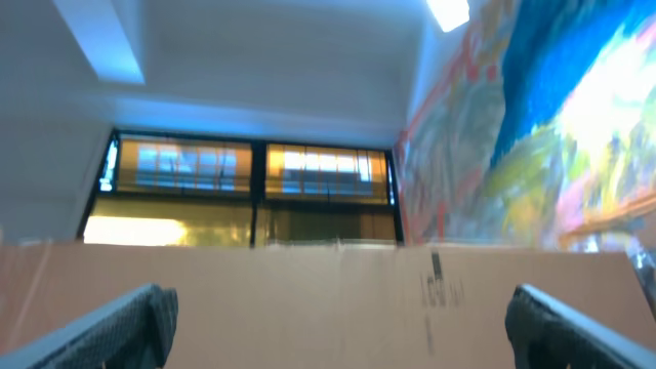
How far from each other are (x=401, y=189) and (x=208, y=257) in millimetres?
2132

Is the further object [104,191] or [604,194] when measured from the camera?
[104,191]

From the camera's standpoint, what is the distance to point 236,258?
0.726 metres

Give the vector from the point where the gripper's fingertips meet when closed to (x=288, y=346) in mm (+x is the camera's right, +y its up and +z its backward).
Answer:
(-81, -293, -575)

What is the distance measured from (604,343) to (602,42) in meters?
1.495

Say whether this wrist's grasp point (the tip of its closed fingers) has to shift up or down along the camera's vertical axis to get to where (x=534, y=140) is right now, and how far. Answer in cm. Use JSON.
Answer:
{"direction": "up", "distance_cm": 22.0}

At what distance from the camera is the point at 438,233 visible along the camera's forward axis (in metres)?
2.080

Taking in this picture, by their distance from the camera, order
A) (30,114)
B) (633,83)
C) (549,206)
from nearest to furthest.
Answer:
(633,83), (549,206), (30,114)

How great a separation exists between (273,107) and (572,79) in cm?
186.3

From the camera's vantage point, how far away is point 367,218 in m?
2.774

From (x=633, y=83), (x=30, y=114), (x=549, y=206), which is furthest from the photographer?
(x=30, y=114)

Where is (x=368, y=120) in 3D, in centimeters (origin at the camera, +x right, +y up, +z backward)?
(31.1, 51.1, -263.2)

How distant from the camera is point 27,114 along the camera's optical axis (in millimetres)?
2265

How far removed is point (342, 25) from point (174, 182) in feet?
5.722

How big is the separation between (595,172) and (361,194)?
182.6cm

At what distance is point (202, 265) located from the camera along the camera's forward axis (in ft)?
2.329

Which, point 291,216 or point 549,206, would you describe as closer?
point 549,206

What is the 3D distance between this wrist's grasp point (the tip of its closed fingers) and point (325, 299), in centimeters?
65.9

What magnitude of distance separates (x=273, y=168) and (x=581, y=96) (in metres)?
2.109

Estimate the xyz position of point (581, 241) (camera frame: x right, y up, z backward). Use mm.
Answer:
(885, -197, -1154)

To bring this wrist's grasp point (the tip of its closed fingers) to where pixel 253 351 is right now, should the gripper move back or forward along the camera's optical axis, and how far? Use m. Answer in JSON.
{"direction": "forward", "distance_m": 0.562}

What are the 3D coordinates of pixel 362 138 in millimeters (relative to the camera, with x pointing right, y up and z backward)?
(282, 392, -2825)

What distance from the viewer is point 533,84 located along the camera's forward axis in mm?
1424

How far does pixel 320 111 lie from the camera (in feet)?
8.476

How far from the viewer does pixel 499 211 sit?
5.121ft

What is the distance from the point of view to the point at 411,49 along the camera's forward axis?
8.545 ft

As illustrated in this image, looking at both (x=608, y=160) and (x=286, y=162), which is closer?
(x=608, y=160)
